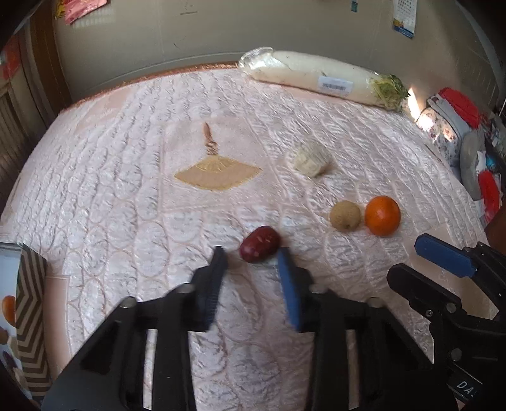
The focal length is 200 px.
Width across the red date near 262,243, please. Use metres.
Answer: 0.019 m
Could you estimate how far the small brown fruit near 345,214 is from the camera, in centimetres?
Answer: 13.1 cm
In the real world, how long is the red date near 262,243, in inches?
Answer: 1.1 in
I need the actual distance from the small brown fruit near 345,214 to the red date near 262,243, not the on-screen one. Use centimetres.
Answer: 6.5 cm
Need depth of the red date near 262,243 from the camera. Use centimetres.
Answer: 12.4 cm
